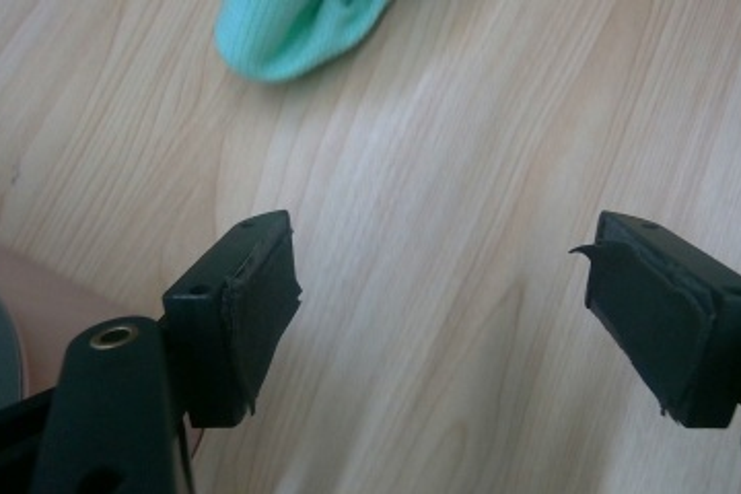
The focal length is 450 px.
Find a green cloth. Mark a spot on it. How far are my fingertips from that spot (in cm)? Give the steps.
Where the fingertips would meet: at (449, 255), depth ≈ 11.2 cm
Green cloth: at (280, 36), depth ≈ 16.7 cm
Forward = object depth − fingertip depth = 16.7 − 11.2 = 5.5 cm
Right of the fingertips ≈ -5.8 cm
Down from the fingertips ≈ -8.1 cm
Straight-line distance = √(forward² + right² + down²) = √(5.5² + (-5.8)² + (-8.1)²) = 11.4 cm
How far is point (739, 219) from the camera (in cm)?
14.0
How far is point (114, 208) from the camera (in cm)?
18.9
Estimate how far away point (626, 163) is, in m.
0.151
